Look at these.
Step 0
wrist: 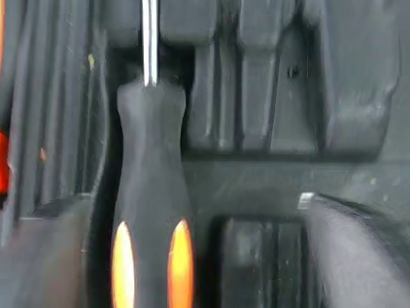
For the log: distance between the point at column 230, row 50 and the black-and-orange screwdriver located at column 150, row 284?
6.9 cm
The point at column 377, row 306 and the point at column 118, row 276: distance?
6.1 cm
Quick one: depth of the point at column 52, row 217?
11.0 cm
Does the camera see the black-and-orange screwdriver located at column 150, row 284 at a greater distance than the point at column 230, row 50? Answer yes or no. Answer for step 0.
no
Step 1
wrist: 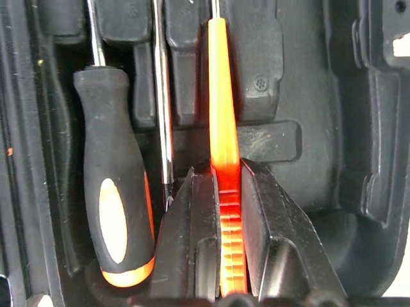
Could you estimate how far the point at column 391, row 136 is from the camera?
9.7 cm
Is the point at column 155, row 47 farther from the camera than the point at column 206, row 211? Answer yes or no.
yes
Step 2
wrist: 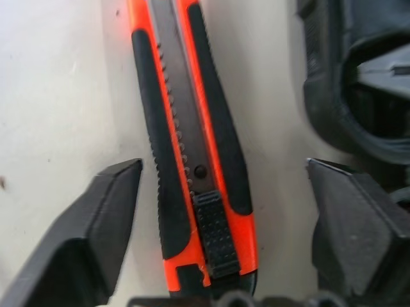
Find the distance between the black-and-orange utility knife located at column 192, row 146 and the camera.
9.6 cm
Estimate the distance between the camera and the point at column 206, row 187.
9.6 cm
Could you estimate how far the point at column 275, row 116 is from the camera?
11.4 cm
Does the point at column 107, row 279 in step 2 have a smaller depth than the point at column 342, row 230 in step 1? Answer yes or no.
yes
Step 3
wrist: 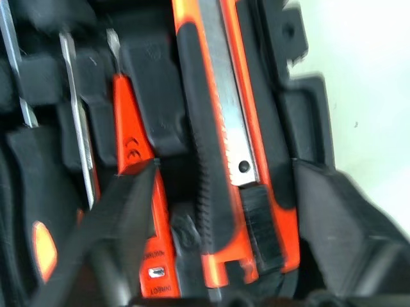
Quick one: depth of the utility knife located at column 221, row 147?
9.7 cm
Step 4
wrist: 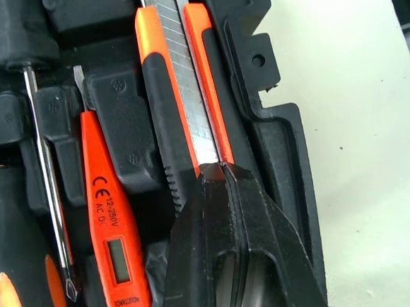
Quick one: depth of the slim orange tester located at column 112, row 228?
10.0 cm
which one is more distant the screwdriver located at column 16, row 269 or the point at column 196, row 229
the screwdriver located at column 16, row 269
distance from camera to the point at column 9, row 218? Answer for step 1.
7.8 cm
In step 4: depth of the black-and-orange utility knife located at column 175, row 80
10.1 cm
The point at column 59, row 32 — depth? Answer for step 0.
10.9 cm
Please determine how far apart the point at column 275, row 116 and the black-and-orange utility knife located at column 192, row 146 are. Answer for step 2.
4.3 cm
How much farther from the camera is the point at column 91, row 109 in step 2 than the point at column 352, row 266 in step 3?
3.7 cm
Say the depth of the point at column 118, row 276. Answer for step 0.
9.4 cm
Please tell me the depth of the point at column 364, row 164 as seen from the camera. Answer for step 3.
10.9 cm
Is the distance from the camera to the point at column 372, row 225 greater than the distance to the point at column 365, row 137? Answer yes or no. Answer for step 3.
no
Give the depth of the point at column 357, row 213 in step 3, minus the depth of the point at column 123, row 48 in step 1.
-2.1 cm
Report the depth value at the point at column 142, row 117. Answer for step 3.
9.9 cm
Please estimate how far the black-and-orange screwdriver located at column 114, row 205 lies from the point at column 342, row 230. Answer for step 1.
9.8 cm
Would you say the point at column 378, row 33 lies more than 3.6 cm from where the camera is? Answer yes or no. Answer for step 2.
yes
